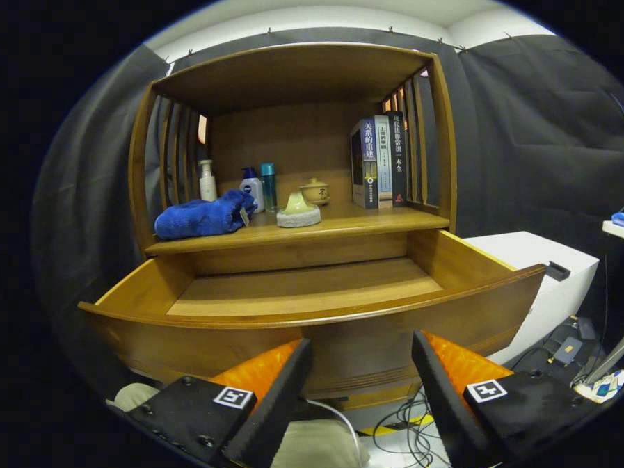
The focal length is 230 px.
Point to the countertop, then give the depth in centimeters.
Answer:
(353,223), 36.4 centimeters

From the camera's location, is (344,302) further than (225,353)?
Yes

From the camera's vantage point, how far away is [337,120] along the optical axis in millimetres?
621

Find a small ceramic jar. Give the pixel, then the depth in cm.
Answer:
(316, 191), 59.2 cm

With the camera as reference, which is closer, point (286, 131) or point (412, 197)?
point (412, 197)

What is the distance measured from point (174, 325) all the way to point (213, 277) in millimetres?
374

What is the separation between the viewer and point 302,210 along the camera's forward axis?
0.385 m

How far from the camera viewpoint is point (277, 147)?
0.643m

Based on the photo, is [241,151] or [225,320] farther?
[241,151]

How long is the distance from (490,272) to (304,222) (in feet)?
0.945

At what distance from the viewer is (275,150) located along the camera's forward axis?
645 millimetres

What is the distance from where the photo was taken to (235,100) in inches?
20.16

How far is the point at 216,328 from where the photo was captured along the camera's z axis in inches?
5.27

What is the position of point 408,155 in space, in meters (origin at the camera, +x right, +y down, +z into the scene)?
(0.211, -0.211, 0.459)

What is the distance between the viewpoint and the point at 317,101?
59.8cm

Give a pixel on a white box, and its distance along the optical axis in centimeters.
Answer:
(533, 256), 40.4 centimeters

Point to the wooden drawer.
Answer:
[491, 262]

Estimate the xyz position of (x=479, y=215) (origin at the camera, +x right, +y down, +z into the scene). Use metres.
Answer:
(0.885, -0.134, 0.979)

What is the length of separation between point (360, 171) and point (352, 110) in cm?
28.4

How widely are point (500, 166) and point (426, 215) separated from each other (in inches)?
38.27

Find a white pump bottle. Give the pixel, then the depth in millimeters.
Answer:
(206,181), 570 millimeters

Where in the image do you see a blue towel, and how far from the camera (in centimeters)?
(204, 217), 36.3 centimeters

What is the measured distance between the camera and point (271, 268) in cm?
48.3
